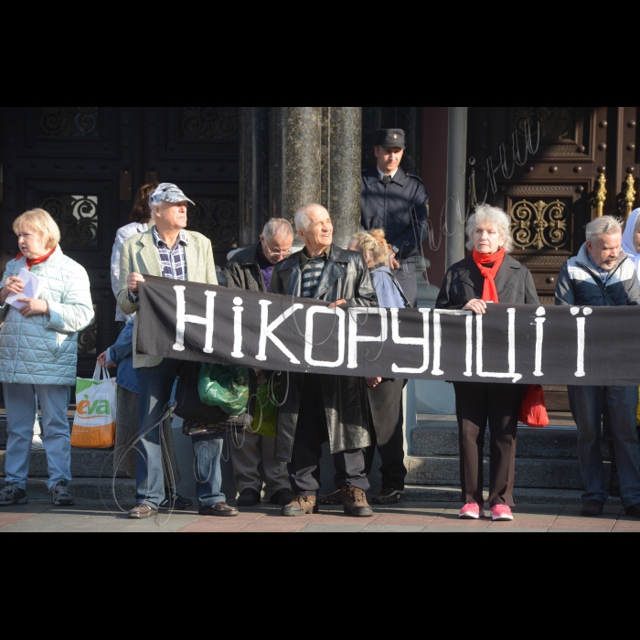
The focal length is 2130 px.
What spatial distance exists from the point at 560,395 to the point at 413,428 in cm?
288

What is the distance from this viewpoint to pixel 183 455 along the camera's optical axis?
14539 mm

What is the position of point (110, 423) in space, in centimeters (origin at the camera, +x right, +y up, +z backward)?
(-139, -69, -1408)

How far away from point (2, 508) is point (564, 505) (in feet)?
12.0

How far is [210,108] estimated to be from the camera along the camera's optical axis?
18.3 metres

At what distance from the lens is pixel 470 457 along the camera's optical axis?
516 inches

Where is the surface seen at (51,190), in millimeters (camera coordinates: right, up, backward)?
(-2333, 1125, -18516)

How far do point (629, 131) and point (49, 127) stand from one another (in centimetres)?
498

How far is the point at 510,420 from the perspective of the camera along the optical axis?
13.0 m

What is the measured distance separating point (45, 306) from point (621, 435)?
3808 millimetres

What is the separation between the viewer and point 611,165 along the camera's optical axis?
59.0 ft

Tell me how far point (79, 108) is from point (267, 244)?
504 centimetres

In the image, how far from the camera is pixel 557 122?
18078 mm

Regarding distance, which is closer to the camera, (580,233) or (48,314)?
(48,314)

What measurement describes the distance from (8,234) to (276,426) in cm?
572

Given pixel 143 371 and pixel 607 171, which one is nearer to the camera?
pixel 143 371

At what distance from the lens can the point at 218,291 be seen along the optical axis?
43.0 ft

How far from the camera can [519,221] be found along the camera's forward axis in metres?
18.2

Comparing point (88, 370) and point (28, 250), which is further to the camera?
point (88, 370)

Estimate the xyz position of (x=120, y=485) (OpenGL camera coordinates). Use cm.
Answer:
(-136, -113, -1455)

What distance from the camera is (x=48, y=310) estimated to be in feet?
45.7
